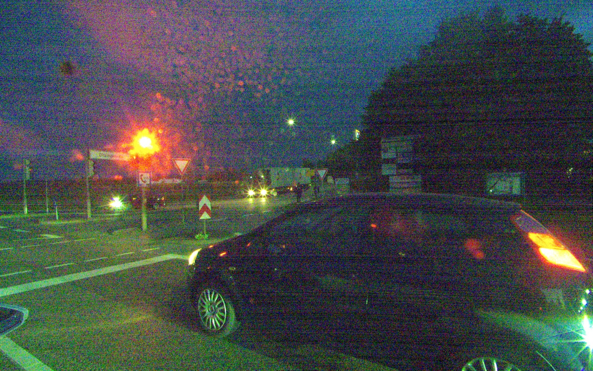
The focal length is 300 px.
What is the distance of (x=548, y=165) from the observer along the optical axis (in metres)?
20.0

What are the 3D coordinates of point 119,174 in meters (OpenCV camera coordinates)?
(-6.75, -0.61, 11.56)

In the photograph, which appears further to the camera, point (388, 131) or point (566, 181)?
point (566, 181)

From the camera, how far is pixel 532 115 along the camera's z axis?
62.5 ft

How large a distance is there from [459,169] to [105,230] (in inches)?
771

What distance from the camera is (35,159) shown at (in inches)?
845

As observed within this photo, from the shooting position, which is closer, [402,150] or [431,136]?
[431,136]

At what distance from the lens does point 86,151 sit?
17024mm

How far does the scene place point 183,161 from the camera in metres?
13.7

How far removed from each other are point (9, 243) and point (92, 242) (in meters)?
2.32

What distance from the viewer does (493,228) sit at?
6.54 ft

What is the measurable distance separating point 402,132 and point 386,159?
6359 mm

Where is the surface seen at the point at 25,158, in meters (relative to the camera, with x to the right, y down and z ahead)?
(-18.80, -2.20, 21.04)

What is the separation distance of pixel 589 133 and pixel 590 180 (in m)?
15.3

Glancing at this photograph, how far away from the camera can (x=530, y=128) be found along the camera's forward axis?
928 inches

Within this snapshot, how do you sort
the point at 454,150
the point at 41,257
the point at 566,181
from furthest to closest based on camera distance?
the point at 566,181, the point at 454,150, the point at 41,257

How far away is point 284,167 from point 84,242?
3898 cm

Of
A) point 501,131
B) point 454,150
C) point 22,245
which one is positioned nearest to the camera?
point 22,245

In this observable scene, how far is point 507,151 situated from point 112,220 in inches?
979

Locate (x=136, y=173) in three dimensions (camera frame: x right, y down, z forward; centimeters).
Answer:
(-619, -64, 1170)

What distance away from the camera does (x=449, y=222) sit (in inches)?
86.3

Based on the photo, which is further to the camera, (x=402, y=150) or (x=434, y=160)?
(x=402, y=150)

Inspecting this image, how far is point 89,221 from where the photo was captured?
1614 cm
